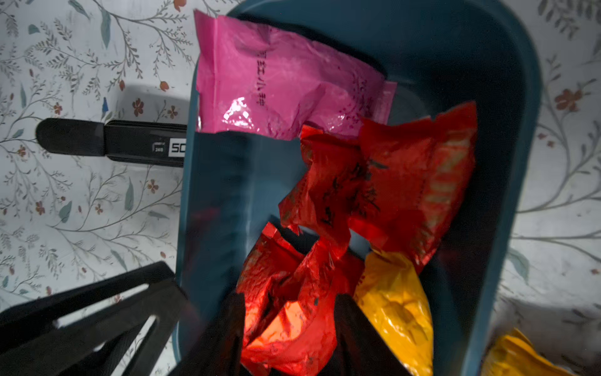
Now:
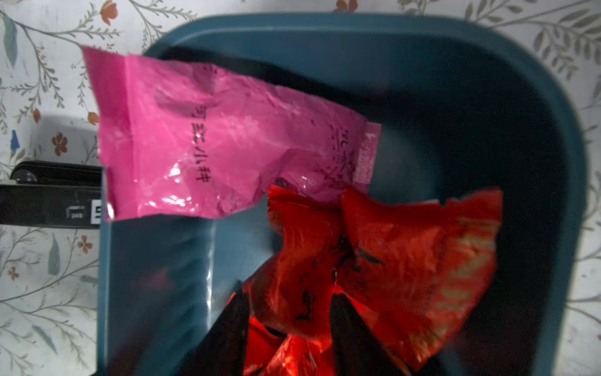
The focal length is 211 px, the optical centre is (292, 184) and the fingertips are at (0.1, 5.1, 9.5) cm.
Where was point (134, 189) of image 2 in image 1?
[214, 110]
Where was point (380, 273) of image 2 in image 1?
[385, 176]
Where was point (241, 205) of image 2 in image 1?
[283, 129]
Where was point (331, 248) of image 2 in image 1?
[348, 171]
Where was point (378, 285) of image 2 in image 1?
[383, 186]
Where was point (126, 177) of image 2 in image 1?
[209, 101]
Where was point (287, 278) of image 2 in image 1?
[314, 188]
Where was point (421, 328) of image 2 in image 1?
[417, 228]
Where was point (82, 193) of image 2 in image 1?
[164, 133]
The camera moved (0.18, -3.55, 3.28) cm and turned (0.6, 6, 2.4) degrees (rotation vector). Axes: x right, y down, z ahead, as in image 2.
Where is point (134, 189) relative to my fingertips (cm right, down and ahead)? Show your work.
In image 1: (214, 110)
Lens distortion: small, but non-square pixels can throw off triangulation
Estimated depth ≈ 7.7 cm
Right of the camera = (x − centre x) × depth ÷ focal length = (134 − 292) × 7.7 ÷ 211 = -5.8 cm
Down from the camera = (y − centre y) × depth ÷ focal length = (189 − 184) × 7.7 ÷ 211 = 0.2 cm
From the fingertips = (right, down, depth) − fingertips = (-5.8, 0.2, 7.7) − (0.1, 5.1, 9.5) = (-5.9, -4.9, -1.8) cm
Is that point where the fingertips would close? no
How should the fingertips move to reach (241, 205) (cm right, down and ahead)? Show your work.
In image 1: (283, 129)
Lens distortion: small, but non-square pixels can throw off triangulation
Estimated depth ≈ 8.4 cm
Right of the camera = (x − centre x) × depth ÷ focal length = (241 − 292) × 8.4 ÷ 211 = -2.0 cm
Down from the camera = (y − centre y) × depth ÷ focal length = (205 − 184) × 8.4 ÷ 211 = 0.8 cm
From the fingertips = (right, down, depth) − fingertips = (-2.0, 0.8, 8.4) − (0.1, 5.1, 9.5) = (-2.1, -4.3, -1.1) cm
Is that point where the fingertips would close? no
